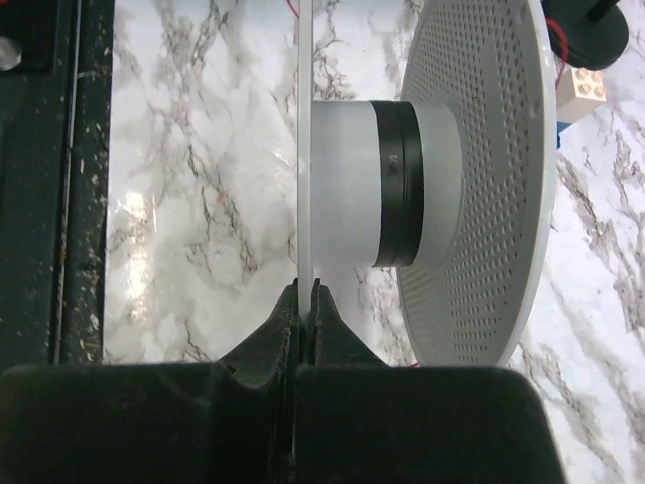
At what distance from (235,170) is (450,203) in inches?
9.26

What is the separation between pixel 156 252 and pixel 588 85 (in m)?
0.402

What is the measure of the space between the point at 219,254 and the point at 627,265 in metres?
0.410

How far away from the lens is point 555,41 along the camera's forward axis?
0.458m

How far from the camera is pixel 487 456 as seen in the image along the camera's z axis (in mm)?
30

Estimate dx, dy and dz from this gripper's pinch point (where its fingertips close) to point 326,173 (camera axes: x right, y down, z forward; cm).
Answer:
(0.6, -4.8, 1.1)

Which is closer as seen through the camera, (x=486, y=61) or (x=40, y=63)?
(x=486, y=61)

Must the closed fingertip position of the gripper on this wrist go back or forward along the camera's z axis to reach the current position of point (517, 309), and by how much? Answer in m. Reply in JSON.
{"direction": "back", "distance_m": 0.030}

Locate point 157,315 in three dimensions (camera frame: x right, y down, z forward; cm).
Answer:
(-13.1, 5.5, 30.7)

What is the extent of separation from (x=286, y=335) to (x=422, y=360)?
123mm

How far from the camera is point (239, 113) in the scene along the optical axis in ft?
1.198

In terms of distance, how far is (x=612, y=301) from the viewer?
39.2 cm

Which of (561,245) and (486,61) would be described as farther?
(561,245)

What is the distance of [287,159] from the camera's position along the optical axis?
0.363 metres

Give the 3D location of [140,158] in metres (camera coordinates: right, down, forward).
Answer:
(-0.158, -0.073, 0.337)

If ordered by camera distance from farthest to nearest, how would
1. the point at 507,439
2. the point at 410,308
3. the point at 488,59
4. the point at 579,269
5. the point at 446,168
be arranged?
1. the point at 579,269
2. the point at 410,308
3. the point at 446,168
4. the point at 488,59
5. the point at 507,439

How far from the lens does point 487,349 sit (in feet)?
0.449

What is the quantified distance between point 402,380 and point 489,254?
0.115 m

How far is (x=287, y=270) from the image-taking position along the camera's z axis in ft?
1.103

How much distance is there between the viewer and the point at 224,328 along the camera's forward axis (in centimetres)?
31.4

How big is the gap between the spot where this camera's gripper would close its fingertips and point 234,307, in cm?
18.7

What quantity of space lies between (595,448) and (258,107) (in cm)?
43.5

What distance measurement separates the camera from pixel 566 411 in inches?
13.88

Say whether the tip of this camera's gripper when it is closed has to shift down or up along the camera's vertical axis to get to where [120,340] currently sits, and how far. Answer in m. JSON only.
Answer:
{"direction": "down", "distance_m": 0.053}

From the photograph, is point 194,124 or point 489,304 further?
point 194,124

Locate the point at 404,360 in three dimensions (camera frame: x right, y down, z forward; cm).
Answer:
(6.7, 9.9, 33.6)

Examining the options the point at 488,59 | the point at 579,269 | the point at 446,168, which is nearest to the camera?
the point at 488,59
